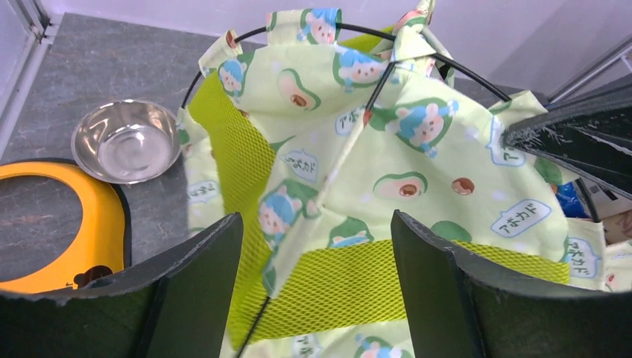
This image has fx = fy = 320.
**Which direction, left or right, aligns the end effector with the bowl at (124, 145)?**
Left.

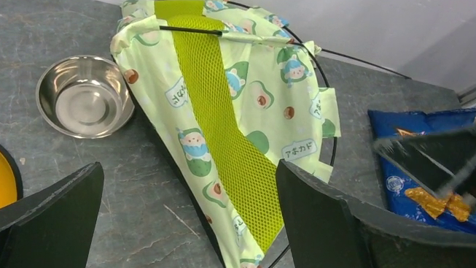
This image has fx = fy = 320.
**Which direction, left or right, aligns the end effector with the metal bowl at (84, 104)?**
Left.

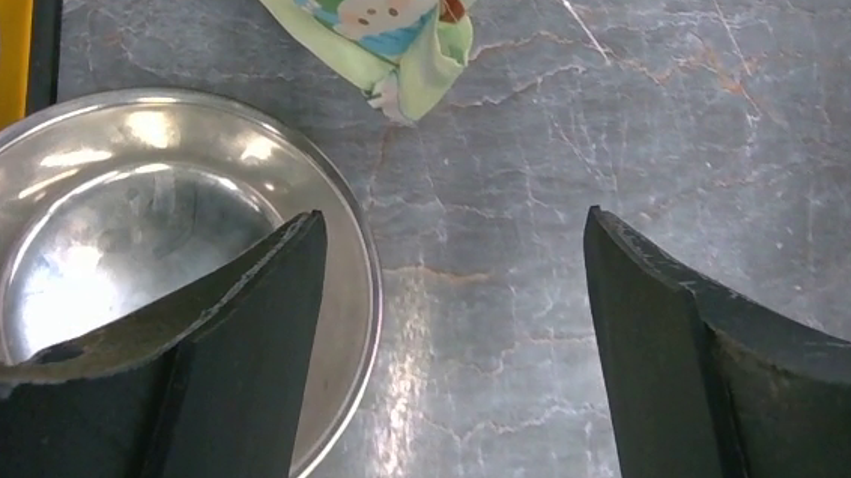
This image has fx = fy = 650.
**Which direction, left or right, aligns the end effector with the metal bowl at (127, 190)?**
Left.

